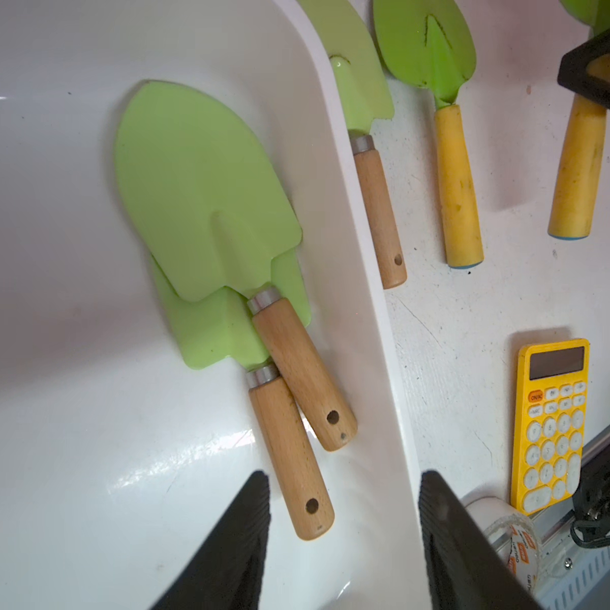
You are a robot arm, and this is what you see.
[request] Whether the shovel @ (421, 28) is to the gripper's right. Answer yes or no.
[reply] Yes.
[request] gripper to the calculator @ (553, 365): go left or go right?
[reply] Right.
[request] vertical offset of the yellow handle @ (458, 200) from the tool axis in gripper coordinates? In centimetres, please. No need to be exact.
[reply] Up: 4 centimetres.
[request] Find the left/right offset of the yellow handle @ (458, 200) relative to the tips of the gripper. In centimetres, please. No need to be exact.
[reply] Right: 8 centimetres.
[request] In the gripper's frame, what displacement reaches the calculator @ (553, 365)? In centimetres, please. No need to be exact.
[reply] Right: 18 centimetres / down: 9 centimetres / forward: 17 centimetres.
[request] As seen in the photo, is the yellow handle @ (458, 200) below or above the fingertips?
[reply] Above.
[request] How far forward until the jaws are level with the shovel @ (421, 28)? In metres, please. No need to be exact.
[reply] 0.21 metres.
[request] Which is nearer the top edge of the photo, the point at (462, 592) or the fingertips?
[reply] The fingertips.
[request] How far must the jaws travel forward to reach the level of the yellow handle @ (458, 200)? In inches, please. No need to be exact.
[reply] 7 inches.
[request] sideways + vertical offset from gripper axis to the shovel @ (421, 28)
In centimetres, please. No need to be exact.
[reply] Right: 5 centimetres / up: 14 centimetres.
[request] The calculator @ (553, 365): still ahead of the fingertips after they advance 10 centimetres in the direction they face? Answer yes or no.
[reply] Yes.
